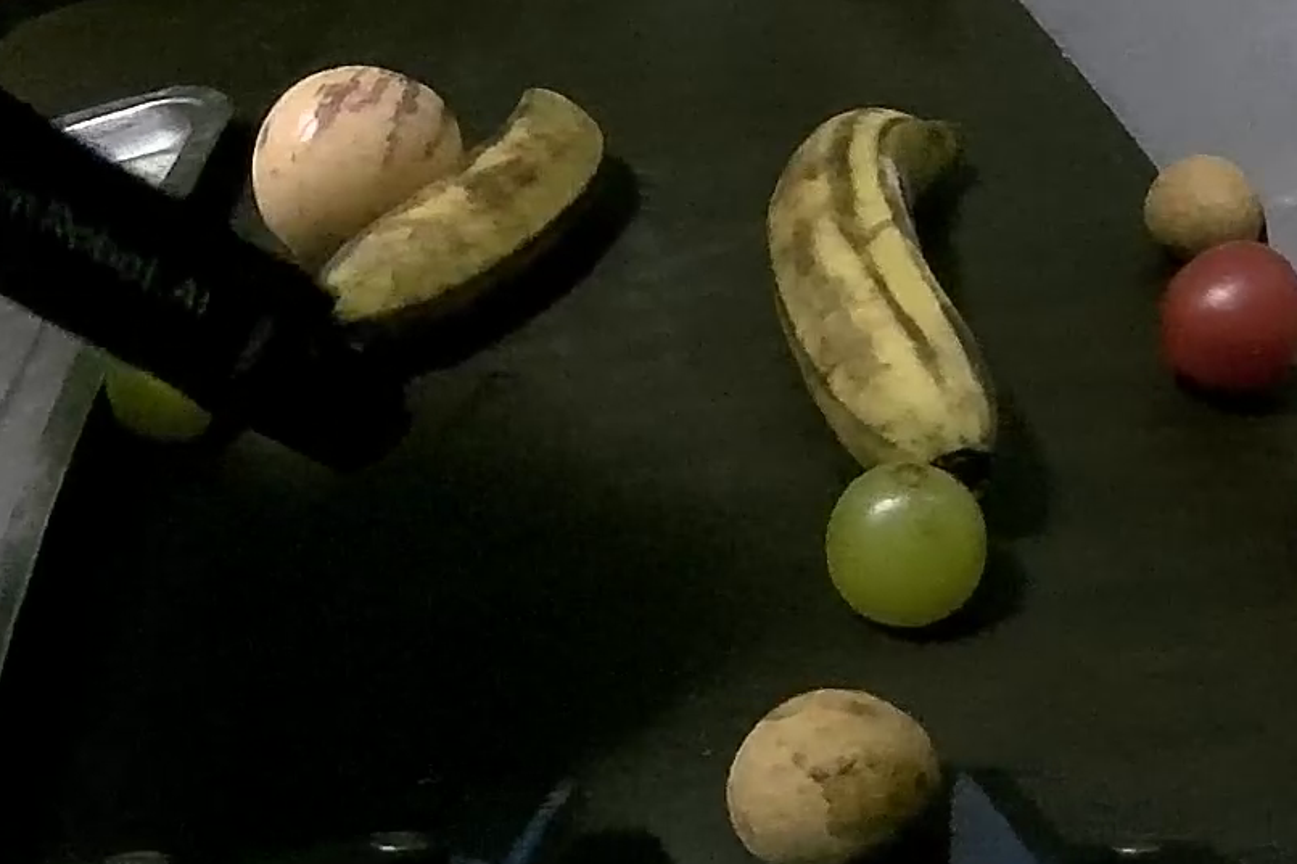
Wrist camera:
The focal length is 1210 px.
Query: Can you estimate how wide the large pale round fruit at 834,771 actually is?
a) 29mm
b) 45mm
Result: a
Query: need width of the green fruit at 906,546
a) 26mm
b) 13mm
c) 51mm
Result: a
Query: Tell me which of the green fruit at 906,546 and the large pale round fruit at 834,771 sits nearer to the lens.
a) the large pale round fruit
b) the green fruit
Result: a
Query: So how far is the large pale round fruit at 834,771 from the green fruit at 906,546?
a) 125mm
b) 206mm
c) 75mm
d) 46mm
Result: d
